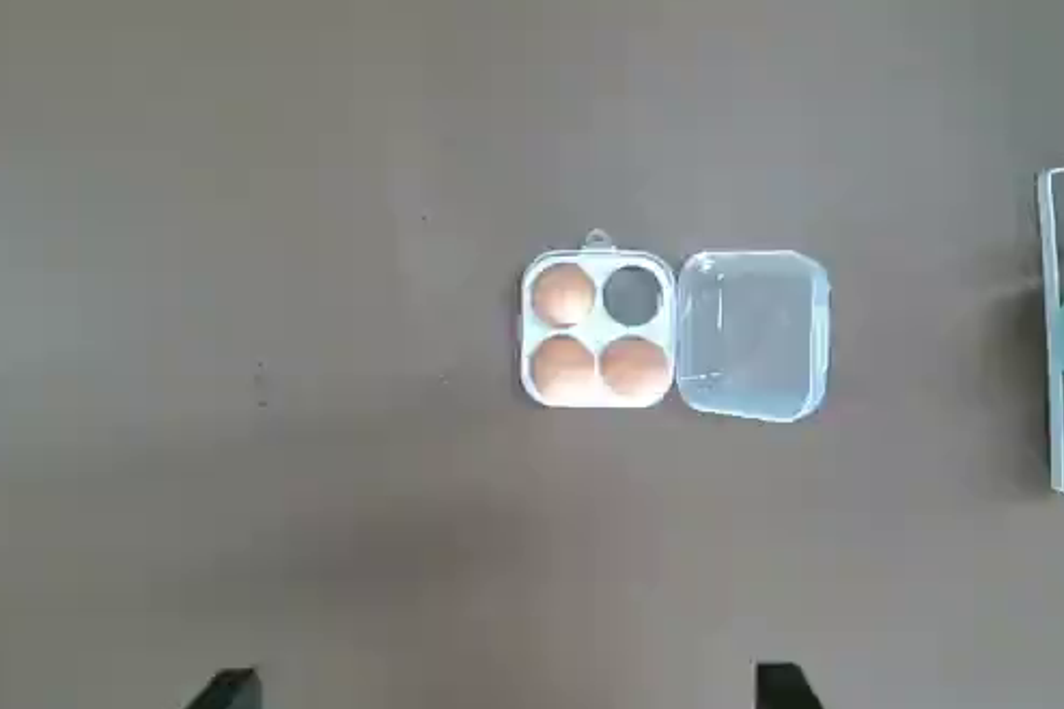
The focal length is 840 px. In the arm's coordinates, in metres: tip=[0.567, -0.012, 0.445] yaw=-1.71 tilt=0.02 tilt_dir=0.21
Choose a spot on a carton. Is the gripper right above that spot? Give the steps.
Carton: pixel (673, 335)
Where the gripper would land: (557, 406)
Gap right in the image ≈ 0.077 m
Gap up in the image ≈ 0.045 m
Image right, in the arm's axes = (cos(yaw), sin(yaw)) = (cos(-1.71), sin(-1.71)) = (-0.139, -0.990)
Image up, in the arm's axes = (-sin(yaw), cos(yaw)) = (0.990, -0.139)
Move = gap right * image right + gap up * image up = 0.077 * (-0.139, -0.990) + 0.045 * (0.990, -0.139) = (0.034, -0.082) m
Target = tip + move = (0.567, -0.012) + (0.034, -0.082) = (0.601, -0.094) m
Distance to move = sqrt(0.034^2 + (-0.082)^2) = 0.089 m
Lined up (within 0.02 m)? 0.089 >= 0.02, so no
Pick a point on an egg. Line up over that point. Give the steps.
Egg: pixel (563, 294)
Where the gripper would land: (557, 406)
Gap right in the image ≈ 0.005 m
Gap up in the image ≈ 0.073 m
Image right, in the arm's axes = (cos(yaw), sin(yaw)) = (cos(-1.71), sin(-1.71)) = (-0.139, -0.990)
Image up, in the arm's axes = (-sin(yaw), cos(yaw)) = (0.990, -0.139)
Move = gap right * image right + gap up * image up = 0.005 * (-0.139, -0.990) + 0.073 * (0.990, -0.139) = (0.072, -0.015) m
Target = tip + move = (0.567, -0.012) + (0.072, -0.015) = (0.639, -0.027) m
Distance to move = sqrt(0.072^2 + (-0.015)^2) = 0.074 m
Already lined up (within 0.02 m)? 0.074 >= 0.02, so no
